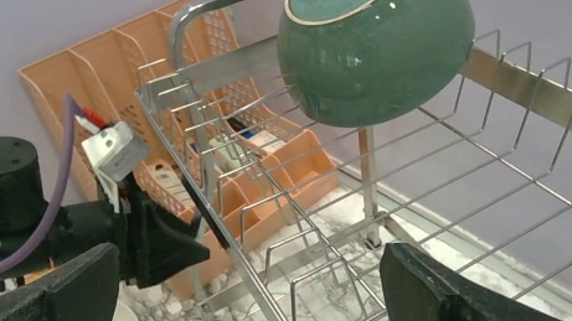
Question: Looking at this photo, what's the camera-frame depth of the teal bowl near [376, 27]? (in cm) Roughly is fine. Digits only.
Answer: 32

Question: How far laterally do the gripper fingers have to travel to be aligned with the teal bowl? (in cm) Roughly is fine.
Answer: 8 right

